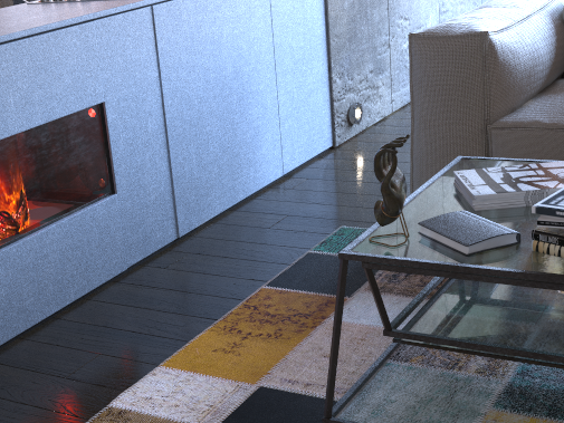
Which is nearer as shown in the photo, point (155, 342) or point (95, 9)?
point (155, 342)

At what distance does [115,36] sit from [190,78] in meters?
0.44

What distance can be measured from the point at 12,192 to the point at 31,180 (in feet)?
0.28

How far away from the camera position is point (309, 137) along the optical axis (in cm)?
431

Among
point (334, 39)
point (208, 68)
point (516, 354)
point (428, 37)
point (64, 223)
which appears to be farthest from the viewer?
point (334, 39)

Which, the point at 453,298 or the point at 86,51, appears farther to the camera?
the point at 86,51

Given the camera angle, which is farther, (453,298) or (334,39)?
(334,39)

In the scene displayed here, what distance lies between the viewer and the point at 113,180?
3.11m

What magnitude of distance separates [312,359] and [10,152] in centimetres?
101

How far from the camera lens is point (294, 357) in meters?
2.52

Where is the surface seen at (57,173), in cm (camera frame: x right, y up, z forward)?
(-66, 11, 288)

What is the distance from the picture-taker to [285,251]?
3.29m

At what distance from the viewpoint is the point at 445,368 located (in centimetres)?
241

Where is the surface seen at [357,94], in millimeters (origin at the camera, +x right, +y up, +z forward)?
(348, 545, 4694)

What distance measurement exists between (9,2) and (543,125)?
3.90m

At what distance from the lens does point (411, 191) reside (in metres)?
3.44

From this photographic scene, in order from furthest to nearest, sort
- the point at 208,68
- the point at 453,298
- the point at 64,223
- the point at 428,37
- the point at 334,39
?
the point at 334,39 > the point at 208,68 > the point at 428,37 > the point at 64,223 > the point at 453,298

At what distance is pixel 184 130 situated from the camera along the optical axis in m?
3.44

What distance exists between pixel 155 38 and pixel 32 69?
61 cm

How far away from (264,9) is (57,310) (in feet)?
5.14

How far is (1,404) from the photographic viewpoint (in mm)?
2391

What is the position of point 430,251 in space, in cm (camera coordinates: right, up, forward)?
(30, -8, 204)

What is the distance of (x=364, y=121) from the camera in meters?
4.79
